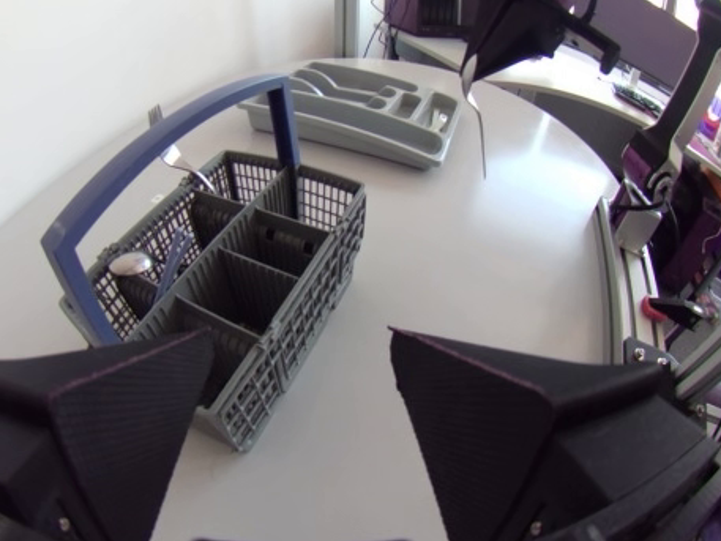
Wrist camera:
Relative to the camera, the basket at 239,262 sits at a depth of 24.7 centimetres.
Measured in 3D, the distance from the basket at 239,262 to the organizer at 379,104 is 47.5 centimetres.
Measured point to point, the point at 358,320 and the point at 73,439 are 31.3 centimetres apart.
